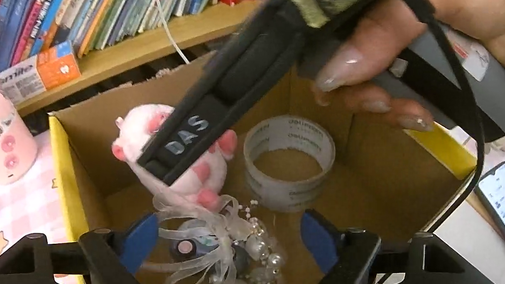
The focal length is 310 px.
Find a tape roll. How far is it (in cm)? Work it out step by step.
Position in the image: (285, 132)
Edges: (265, 206), (303, 118)
Apparent size = √((303 - 265)² + (206 - 118)²) = 96 px
Actual size ≈ 9.3 cm
Distance = focal length · actual size / apparent size = 310 · 9.3 / 96 = 30.0 cm
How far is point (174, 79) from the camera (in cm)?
25.8
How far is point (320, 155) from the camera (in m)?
0.298
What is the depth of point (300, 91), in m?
0.315
